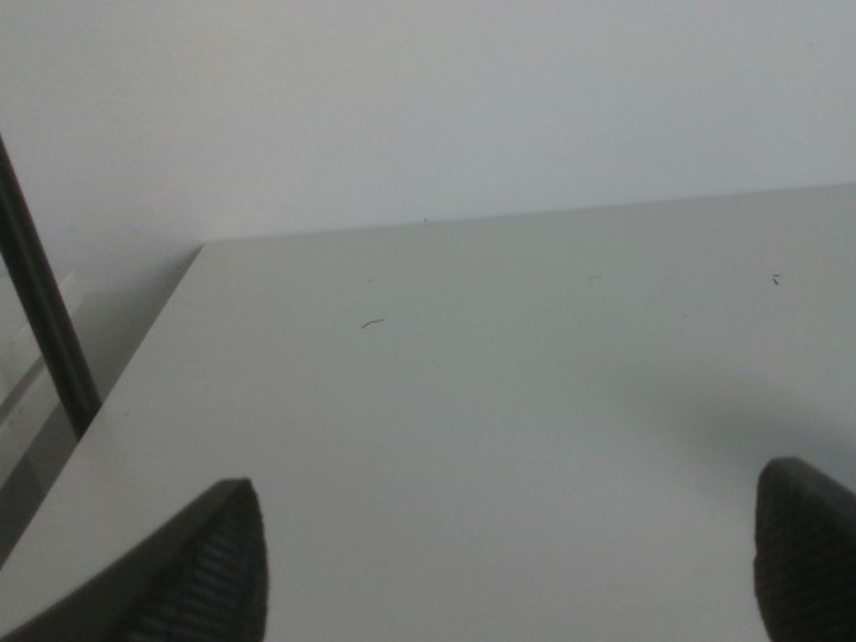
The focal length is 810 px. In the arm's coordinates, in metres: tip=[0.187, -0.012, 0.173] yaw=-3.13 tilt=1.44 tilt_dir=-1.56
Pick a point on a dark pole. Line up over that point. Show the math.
Dark pole: at (9, 232)
Going straight down, the gripper lands: below the picture
Error right in the picture ~ -0.263 m
Error up in the picture ~ 0.319 m
Picture right, in the arm's axes = (cos(yaw), sin(yaw)) = (cos(-3.13), sin(-3.13)) = (-1.000, -0.012)
Picture up, in the arm's axes = (-sin(yaw), cos(yaw)) = (0.012, -1.000)
Move = error right * picture right + error up * picture up = -0.263 * (-1.000, -0.012) + 0.319 * (0.012, -1.000) = (0.267, -0.316) m
New position = tip + move = (0.187, -0.012) + (0.267, -0.316) = (0.454, -0.328) m
Distance to move = sqrt(0.267**2 + (-0.316)**2) = 0.414 m
Lined up before moving (within 0.02 m)? 0.414 >= 0.02, so no
